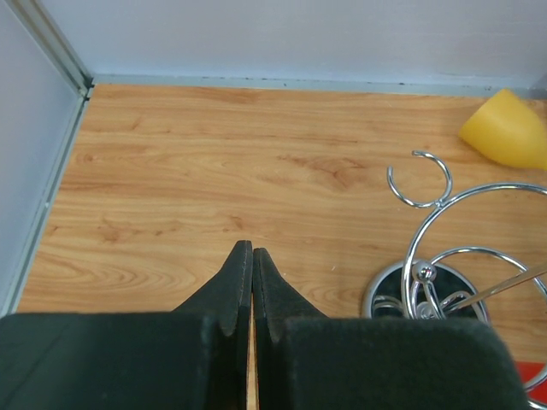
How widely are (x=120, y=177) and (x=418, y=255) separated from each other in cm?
44.5

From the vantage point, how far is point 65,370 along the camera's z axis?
30 mm

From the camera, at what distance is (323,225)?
0.515 meters

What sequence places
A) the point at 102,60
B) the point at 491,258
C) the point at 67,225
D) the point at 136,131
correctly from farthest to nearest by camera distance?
the point at 102,60
the point at 136,131
the point at 67,225
the point at 491,258

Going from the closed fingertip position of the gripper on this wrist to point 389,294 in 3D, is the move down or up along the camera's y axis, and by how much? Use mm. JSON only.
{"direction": "down", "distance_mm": 90}

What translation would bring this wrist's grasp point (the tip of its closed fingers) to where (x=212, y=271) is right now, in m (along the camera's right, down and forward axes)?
(-0.074, 0.069, 0.344)

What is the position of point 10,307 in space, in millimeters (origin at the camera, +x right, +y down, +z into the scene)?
(-378, 147, 503)

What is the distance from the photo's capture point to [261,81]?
629 millimetres

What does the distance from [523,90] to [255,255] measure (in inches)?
25.94

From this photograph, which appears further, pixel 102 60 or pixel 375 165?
pixel 102 60

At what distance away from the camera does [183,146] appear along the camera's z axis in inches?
22.64

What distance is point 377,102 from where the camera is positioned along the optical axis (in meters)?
0.596

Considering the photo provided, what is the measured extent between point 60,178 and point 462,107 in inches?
25.34

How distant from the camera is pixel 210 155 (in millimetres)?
566

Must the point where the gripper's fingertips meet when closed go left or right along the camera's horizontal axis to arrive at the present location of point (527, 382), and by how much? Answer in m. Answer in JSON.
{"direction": "right", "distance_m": 0.218}

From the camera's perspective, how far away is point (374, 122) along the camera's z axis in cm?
58.0

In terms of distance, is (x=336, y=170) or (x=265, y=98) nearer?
(x=336, y=170)

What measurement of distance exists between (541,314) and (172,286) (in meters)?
0.461

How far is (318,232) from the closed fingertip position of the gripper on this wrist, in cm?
36.9

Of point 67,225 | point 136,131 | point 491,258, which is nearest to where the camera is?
point 491,258

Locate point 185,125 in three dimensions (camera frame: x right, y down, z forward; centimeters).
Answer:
(-14.3, -12.9, 59.1)

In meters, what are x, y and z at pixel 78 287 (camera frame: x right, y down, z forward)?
(-0.269, 0.113, 0.489)

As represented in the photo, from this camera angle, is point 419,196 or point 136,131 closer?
point 419,196

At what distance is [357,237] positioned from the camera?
50.6cm

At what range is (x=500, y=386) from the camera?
0.031 m

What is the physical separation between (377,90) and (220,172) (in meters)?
0.292

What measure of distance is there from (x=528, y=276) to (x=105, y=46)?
0.653 meters
